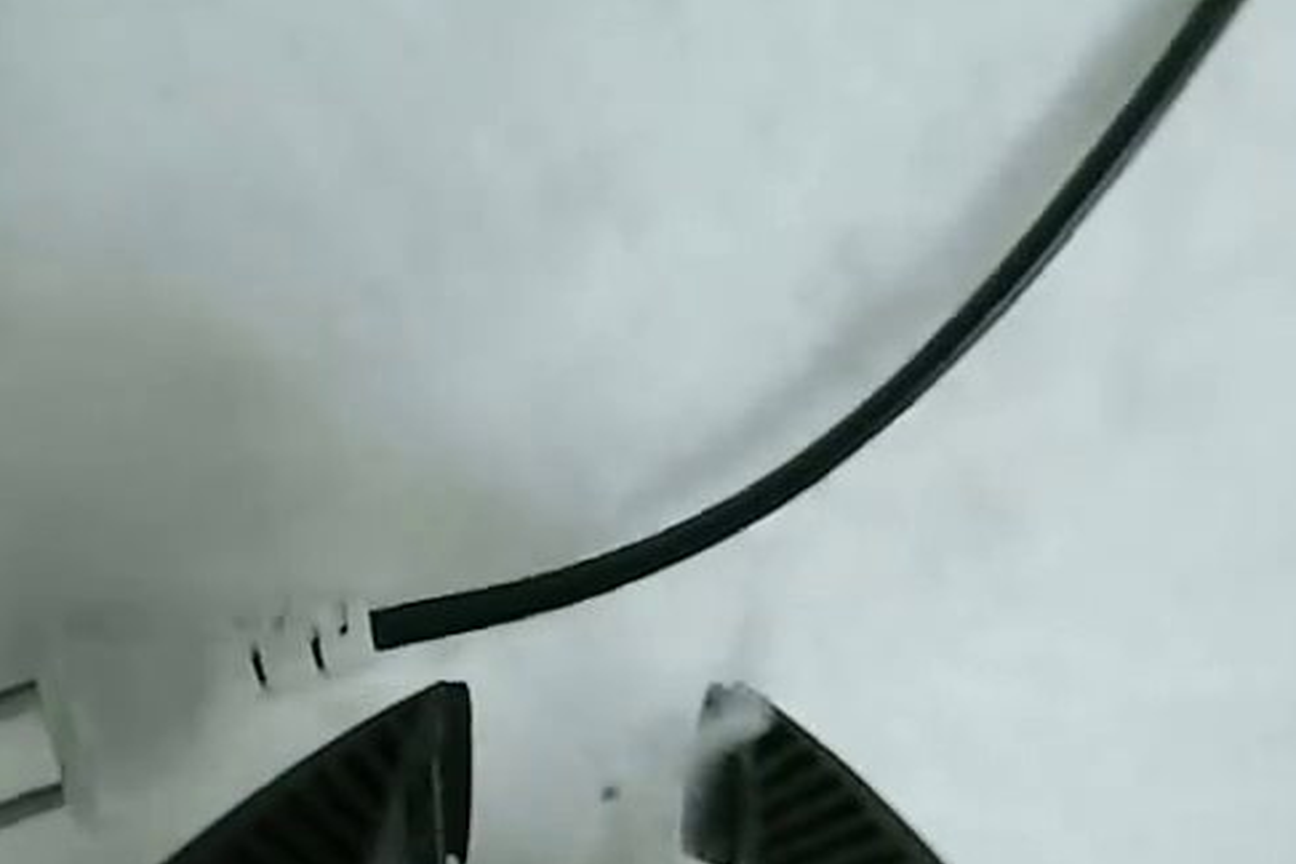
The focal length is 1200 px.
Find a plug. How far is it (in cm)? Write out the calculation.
Location: (124, 692)
Edge pixels: (85, 613), (177, 763)
Span in the image = sqrt((177 - 85)**2 + (763 - 613)**2) = 176 px
True span ~ 2.3 cm
Depth = focal length * true span / span in the image = 1200 * 2.3 / 176 = 15.7 cm
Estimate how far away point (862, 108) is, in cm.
11.9
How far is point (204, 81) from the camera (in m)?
0.12
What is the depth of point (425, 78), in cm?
11.8
